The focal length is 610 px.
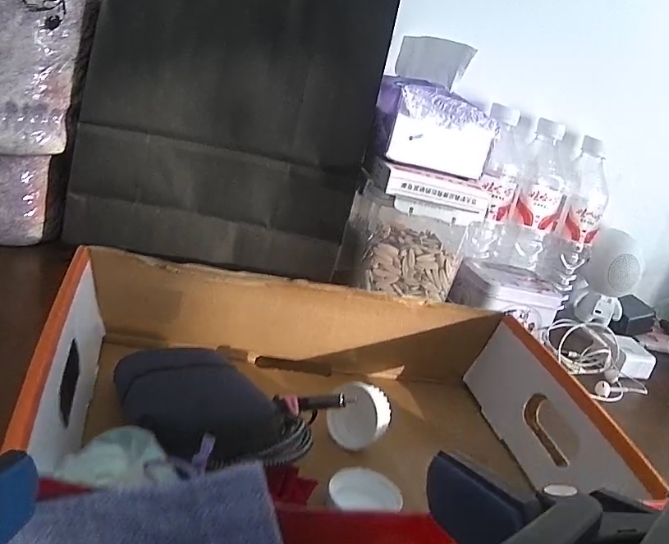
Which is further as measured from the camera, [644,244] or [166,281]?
[644,244]

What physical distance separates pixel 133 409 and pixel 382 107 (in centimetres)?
35.6

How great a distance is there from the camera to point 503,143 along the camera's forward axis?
0.65 m

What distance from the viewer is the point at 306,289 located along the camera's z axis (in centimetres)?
42.9

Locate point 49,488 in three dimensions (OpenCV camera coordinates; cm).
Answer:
(-9.7, 7.6, 18.7)

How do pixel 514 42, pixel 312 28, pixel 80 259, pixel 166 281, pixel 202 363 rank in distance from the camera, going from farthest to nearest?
pixel 514 42 > pixel 312 28 > pixel 166 281 > pixel 80 259 > pixel 202 363

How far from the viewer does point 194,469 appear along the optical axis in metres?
0.22

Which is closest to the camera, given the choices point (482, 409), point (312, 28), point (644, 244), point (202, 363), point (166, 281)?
point (202, 363)

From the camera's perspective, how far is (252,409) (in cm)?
28.5

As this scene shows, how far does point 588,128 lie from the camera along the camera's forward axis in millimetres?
685

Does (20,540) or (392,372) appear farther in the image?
(392,372)

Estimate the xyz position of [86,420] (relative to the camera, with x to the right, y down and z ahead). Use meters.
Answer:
(-0.141, 0.086, 0.325)

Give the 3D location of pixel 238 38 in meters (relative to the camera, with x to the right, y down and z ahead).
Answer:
(-0.077, -0.202, 0.496)

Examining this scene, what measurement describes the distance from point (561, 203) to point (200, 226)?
0.40m

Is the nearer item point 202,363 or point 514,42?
point 202,363

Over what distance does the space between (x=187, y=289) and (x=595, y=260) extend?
0.51 metres

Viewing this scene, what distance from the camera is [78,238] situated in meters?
0.52

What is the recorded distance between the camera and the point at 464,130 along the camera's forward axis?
1.728 feet

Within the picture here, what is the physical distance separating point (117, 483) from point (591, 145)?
0.64m

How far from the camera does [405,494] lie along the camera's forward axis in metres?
0.35

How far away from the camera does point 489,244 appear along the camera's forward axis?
65.6 cm

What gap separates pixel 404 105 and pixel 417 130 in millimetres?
25

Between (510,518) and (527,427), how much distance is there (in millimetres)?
331
